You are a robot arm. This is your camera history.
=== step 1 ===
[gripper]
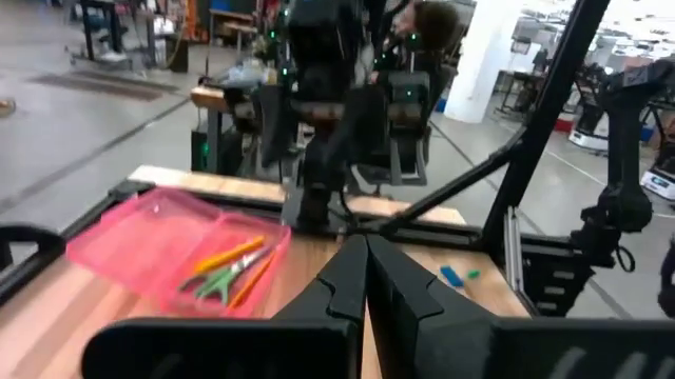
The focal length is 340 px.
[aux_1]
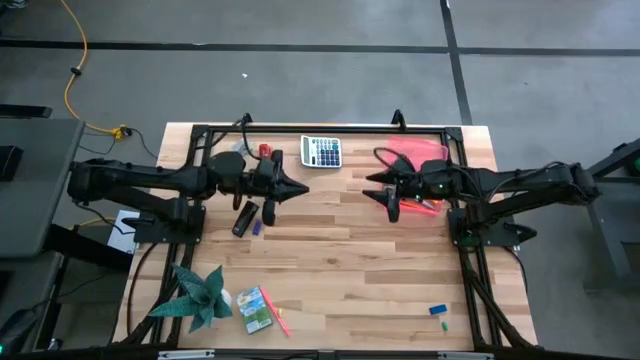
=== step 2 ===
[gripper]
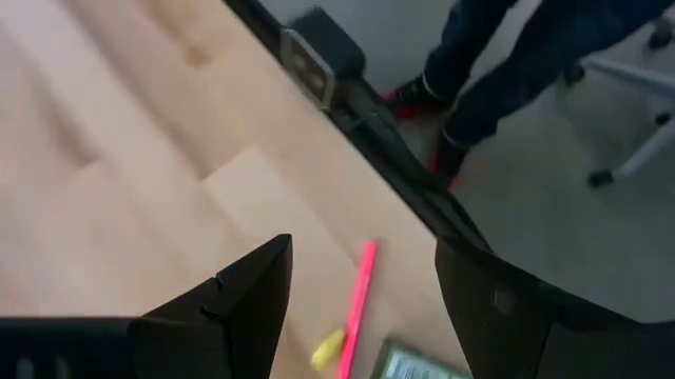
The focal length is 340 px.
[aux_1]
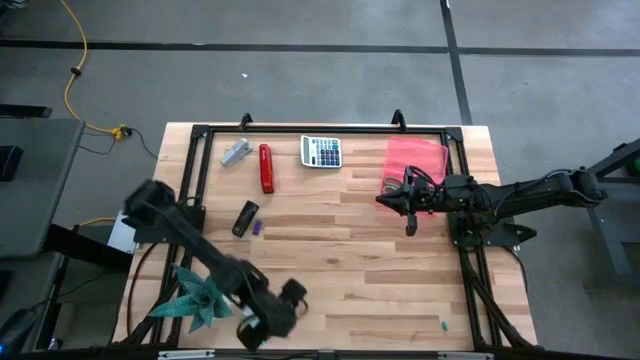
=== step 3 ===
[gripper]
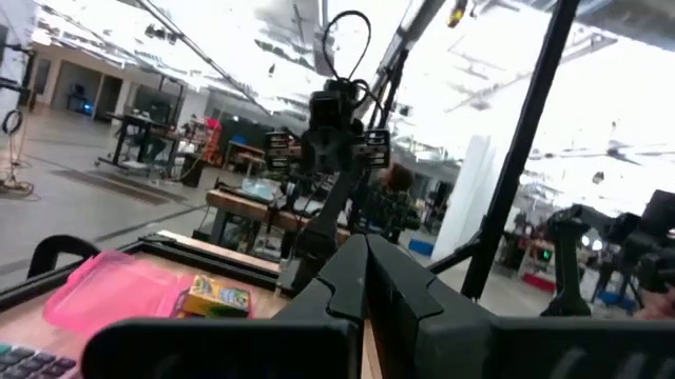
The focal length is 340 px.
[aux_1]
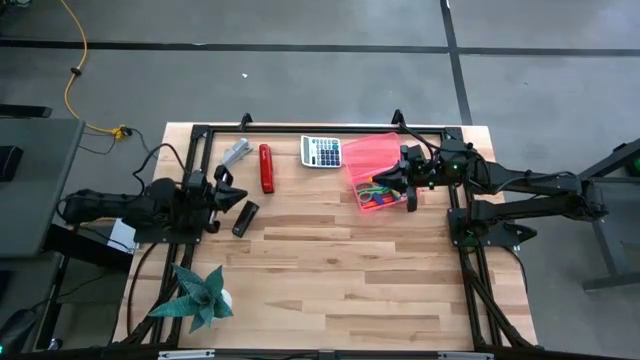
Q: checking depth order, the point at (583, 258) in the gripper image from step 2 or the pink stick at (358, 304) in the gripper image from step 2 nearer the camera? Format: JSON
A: {"value": "pink stick at (358, 304) in the gripper image from step 2"}
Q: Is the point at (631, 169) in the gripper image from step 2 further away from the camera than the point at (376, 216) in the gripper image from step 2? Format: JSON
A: {"value": true}
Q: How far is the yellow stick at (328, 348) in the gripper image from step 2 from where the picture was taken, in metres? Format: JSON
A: {"value_m": 0.21}
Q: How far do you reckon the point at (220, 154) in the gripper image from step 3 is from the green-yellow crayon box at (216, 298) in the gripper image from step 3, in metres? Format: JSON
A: {"value_m": 5.57}
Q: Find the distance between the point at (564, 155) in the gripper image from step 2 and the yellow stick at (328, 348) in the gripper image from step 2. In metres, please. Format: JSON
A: {"value_m": 1.11}
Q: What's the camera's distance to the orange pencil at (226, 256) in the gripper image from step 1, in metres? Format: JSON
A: {"value_m": 0.54}
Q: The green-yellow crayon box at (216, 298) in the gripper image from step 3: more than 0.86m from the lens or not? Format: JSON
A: {"value": false}
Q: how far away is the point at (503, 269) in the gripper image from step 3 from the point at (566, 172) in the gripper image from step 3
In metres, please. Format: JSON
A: {"value_m": 1.98}
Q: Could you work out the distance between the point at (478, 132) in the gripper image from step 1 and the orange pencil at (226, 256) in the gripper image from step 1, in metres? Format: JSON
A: {"value_m": 5.07}
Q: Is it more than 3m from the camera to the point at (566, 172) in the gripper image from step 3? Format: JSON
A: {"value": true}
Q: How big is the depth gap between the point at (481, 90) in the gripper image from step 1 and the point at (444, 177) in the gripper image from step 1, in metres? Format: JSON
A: {"value_m": 1.56}
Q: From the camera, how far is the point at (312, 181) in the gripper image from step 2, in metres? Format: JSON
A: {"value_m": 0.23}
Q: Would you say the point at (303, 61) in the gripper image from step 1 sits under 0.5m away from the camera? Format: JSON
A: {"value": true}
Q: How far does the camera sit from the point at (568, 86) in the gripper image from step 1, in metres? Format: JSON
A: {"value_m": 0.55}
